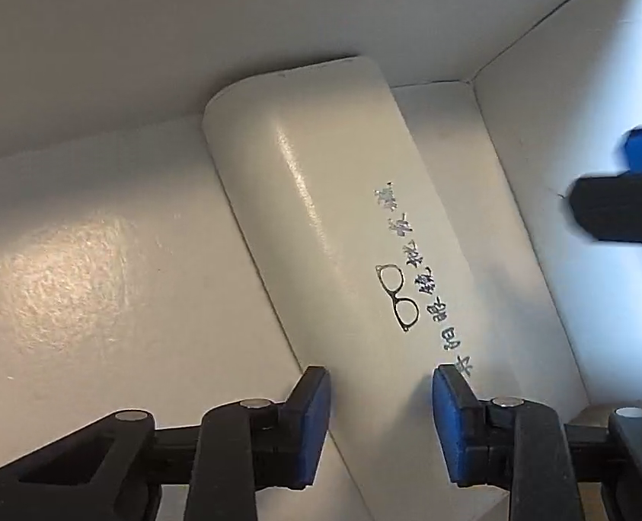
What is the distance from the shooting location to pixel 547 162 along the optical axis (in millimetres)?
219

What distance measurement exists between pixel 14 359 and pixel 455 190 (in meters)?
0.172

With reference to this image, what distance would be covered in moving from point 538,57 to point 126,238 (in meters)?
0.172

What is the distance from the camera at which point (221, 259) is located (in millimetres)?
184

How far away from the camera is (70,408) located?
156 millimetres

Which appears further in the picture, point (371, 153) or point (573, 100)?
point (573, 100)

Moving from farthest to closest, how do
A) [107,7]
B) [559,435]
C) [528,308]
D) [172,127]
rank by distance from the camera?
[528,308] > [172,127] > [107,7] > [559,435]

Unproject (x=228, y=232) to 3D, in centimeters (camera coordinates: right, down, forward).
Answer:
(-3.1, -0.9, 18.6)

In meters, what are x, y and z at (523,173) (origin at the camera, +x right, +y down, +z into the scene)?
(0.085, -0.037, 0.229)

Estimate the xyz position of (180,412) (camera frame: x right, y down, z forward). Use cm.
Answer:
(-4.4, 4.7, 16.8)

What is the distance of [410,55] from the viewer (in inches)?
7.75

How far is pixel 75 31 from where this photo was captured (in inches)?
4.66

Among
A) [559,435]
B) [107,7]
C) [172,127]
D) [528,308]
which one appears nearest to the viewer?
[559,435]

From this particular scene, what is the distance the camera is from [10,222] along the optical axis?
160 millimetres

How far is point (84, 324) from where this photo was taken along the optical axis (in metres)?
0.163

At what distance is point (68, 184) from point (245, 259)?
0.063 metres

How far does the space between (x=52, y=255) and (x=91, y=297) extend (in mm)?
18

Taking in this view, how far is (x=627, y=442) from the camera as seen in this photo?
0.078 m

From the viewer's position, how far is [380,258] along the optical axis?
0.165 m

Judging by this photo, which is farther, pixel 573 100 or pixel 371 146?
pixel 573 100

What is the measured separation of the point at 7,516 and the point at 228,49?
13.1 centimetres

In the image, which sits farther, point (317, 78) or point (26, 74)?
point (317, 78)

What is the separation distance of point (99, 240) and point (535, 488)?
0.476 ft
